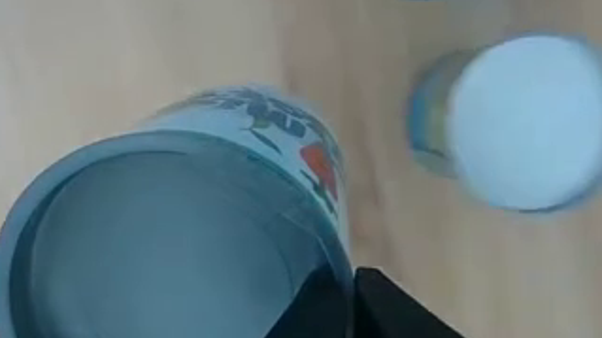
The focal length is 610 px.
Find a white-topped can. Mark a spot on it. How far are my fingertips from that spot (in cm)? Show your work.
Where the fingertips would meet: at (339, 296), depth: about 11.0 cm
White-topped can: at (518, 106), depth: about 22.6 cm
Ahead = object depth - fingertip depth = 22.6 - 11.0 = 11.6 cm
Right of the fingertips: about 7.7 cm
Down from the fingertips: about -5.0 cm
Total distance = sqrt(ahead^2 + right^2 + down^2) = sqrt(11.6^2 + 7.7^2 + (-5.0)^2) = 14.8 cm
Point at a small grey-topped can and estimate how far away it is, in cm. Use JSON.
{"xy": [170, 231], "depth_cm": 11.6}
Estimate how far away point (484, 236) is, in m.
0.331
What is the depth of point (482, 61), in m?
0.224
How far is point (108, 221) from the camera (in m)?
0.115
